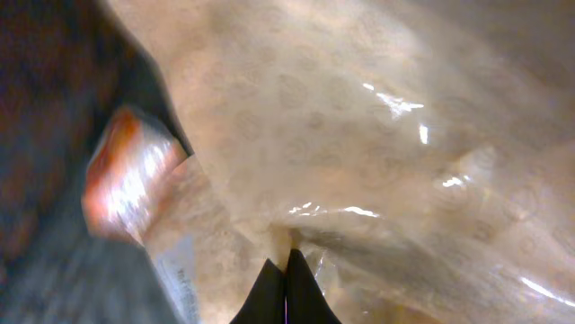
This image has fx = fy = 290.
Which of the surface at [285, 295] and the surface at [14, 43] is the camera farther from? Use a full sentence.
Between the surface at [14, 43] and the surface at [285, 295], the one that lies farther from the camera is the surface at [14, 43].
